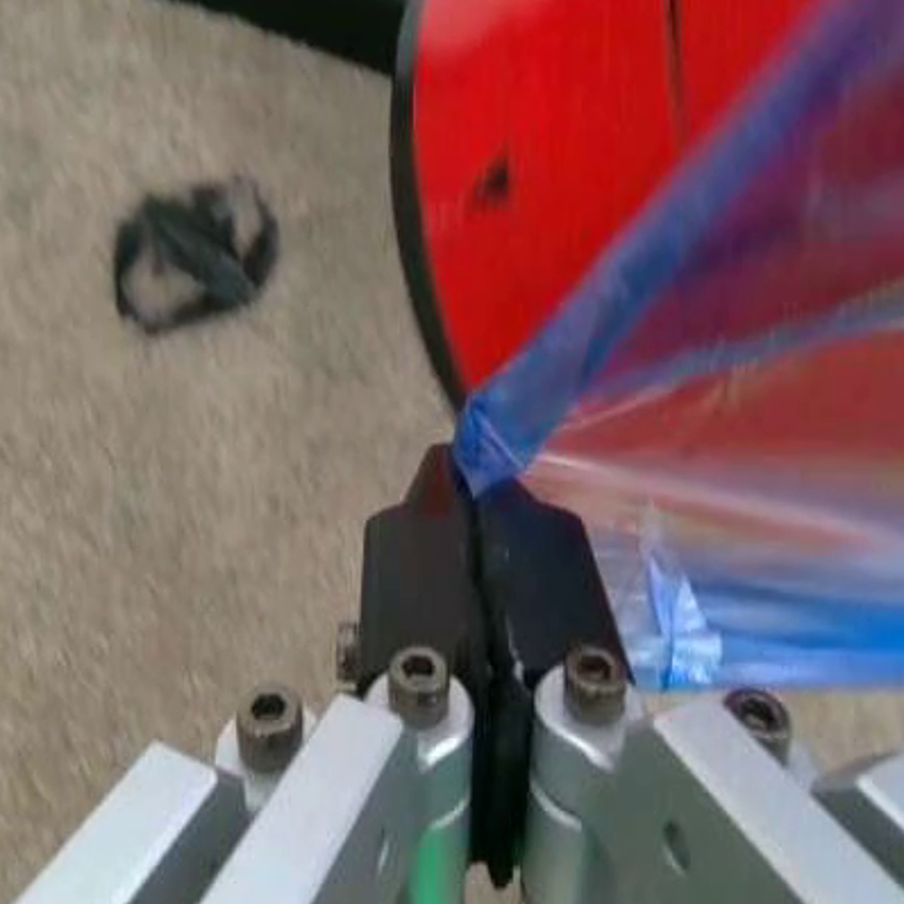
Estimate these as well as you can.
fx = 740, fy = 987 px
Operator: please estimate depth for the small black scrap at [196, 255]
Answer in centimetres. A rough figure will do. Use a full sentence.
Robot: The camera is 41 centimeters from the small black scrap at [196, 255].
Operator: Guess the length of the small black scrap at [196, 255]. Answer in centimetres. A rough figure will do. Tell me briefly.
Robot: I'd put the small black scrap at [196, 255] at 9 centimeters.
